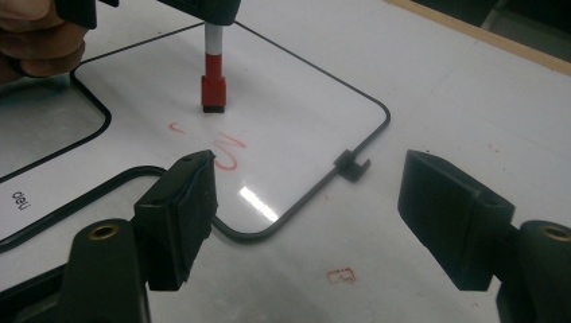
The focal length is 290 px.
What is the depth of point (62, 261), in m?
0.135
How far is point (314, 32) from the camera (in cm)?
30.9
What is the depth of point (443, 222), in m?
0.078
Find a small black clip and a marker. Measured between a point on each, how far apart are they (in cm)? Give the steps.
Small black clip: at (352, 171), depth ≈ 18.6 cm
Marker: at (213, 78), depth ≈ 18.7 cm
Offset in the image plane ≈ 10.7 cm
Depth offset = 18.7 − 18.6 = 0.1 cm
Straight-line distance = √(offset in the image plane² + depth offset²) = √(10.7² + 0.1²) = 10.7 cm
